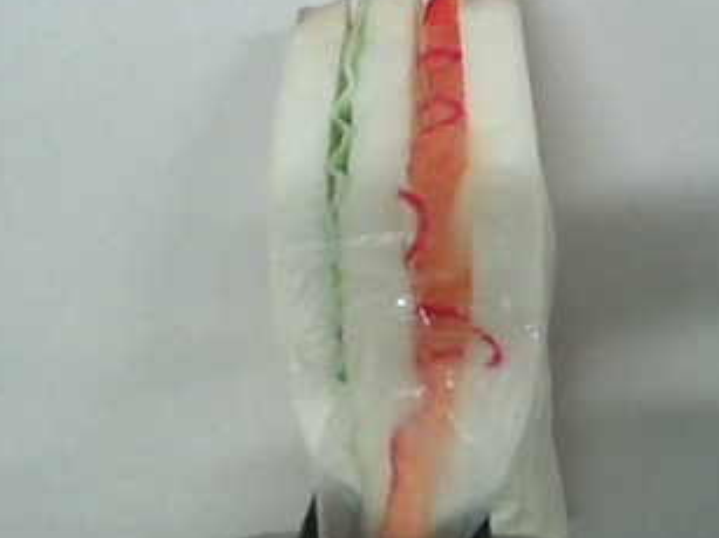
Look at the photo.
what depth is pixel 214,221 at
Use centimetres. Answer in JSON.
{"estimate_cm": 23}
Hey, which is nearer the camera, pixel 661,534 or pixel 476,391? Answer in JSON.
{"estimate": "pixel 476,391"}
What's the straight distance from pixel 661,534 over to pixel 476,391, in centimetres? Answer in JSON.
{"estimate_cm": 12}
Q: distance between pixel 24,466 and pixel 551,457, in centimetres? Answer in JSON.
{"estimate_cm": 15}
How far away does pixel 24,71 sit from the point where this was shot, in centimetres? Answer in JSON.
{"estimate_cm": 22}
